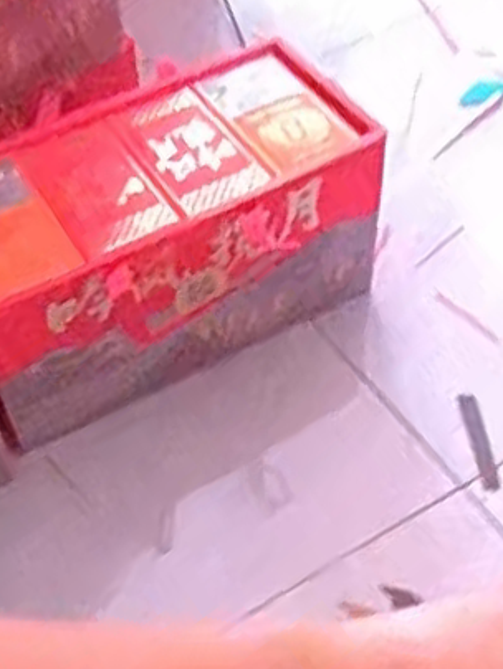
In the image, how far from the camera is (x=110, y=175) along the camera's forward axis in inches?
38.06

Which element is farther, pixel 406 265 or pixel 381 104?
pixel 381 104

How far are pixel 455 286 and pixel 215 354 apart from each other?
271mm

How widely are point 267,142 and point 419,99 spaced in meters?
0.429

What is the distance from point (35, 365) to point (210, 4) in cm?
94.2

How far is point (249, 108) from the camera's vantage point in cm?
102.8

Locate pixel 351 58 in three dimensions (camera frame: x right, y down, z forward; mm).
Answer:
(135, -375, 1415)

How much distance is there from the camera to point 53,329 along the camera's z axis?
0.893 metres

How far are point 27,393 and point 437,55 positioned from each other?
0.799 m

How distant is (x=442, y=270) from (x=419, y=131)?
0.752ft

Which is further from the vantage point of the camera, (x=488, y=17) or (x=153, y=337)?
(x=488, y=17)

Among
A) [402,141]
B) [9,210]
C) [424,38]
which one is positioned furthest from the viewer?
[424,38]

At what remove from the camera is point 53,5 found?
114.0cm

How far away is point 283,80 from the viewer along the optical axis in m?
1.029

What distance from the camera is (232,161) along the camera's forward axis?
0.972 m

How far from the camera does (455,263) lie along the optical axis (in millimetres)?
1146

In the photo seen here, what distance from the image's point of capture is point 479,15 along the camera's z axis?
1.506 meters

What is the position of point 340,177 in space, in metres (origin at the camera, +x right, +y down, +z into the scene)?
(0.082, -0.146, 0.965)

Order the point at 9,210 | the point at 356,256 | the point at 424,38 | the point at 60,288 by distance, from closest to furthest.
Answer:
the point at 60,288 → the point at 9,210 → the point at 356,256 → the point at 424,38

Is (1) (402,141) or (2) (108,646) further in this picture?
(1) (402,141)

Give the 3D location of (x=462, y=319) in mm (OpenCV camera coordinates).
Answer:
(220, -15, 1094)

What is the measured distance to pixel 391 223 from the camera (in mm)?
1190

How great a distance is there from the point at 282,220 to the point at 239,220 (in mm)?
52
